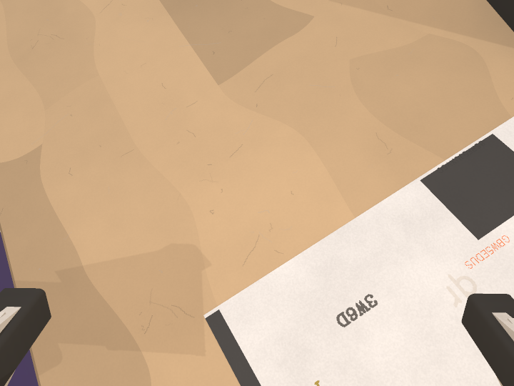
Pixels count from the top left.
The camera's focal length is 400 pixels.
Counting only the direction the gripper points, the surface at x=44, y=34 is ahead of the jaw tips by 200 mm.
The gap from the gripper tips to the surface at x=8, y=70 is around 236 mm.
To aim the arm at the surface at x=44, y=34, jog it 136 mm to the left and 48 mm up.
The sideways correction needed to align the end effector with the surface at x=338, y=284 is 32 mm to the right.
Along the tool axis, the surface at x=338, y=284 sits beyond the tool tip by 60 mm.
